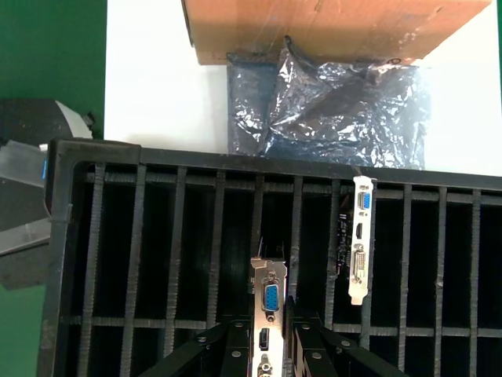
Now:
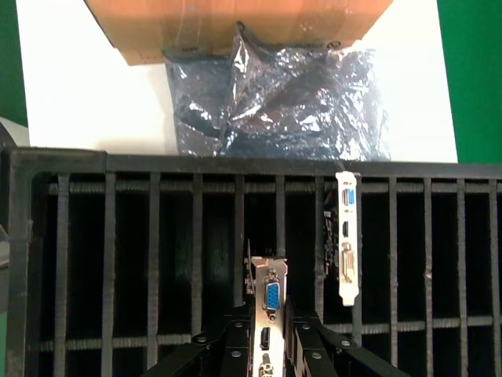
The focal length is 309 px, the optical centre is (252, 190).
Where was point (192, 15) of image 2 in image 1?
[273, 23]
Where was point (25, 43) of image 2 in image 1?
[111, 37]
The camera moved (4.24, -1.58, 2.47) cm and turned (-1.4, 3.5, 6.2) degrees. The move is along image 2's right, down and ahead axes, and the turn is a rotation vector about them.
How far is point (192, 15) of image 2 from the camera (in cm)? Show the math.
Match in image 1: (273, 23)
Lens distortion: small
Without the rotation = (273, 23) rotated by (1.4, -3.5, -6.2) degrees = (235, 13)
Shift in x = 235 - 192 = 43 px
Pixels from centre = 235 - 252 = -17 px
Depth = (focal length * move right - pixels from centre * move ahead) / shift = (309 * 4.24 - (-17) * 2.47) / 43 = (1310.16 - (-41.99)) / 43 = 1352.15 / 43 = 31.4 cm
